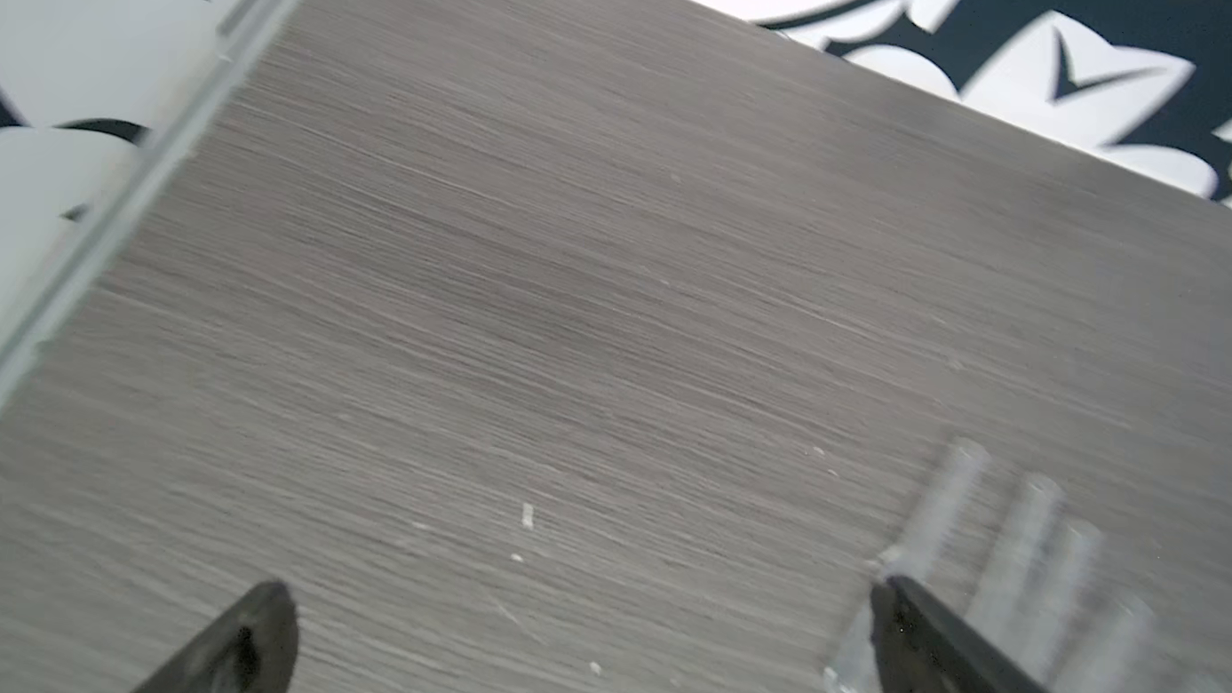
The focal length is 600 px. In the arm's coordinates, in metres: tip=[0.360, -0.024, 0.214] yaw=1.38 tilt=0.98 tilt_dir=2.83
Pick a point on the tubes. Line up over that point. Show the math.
Tubes: pixel (1032, 549)
Where the gripper would land: (485, 630)
Offset right in the image ≈ 0.290 m
Offset up in the image ≈ 0.035 m
Image right, in the arm's axes = (cos(yaw), sin(yaw)) = (cos(1.38), sin(1.38)) = (0.190, 0.982)
Image up, in the arm's axes = (-sin(yaw), cos(yaw)) = (-0.982, 0.190)
Move = offset right × image right + offset up × image up = 0.290 × (0.190, 0.982) + 0.035 × (-0.982, 0.190) = (0.021, 0.291) m
New position = tip + move = (0.360, -0.024) + (0.021, 0.291) = (0.381, 0.267) m
Distance to move = √(0.021² + 0.291²) = 0.292 m
Lined up already (within 0.02 m)? 0.292 ≥ 0.02, so no
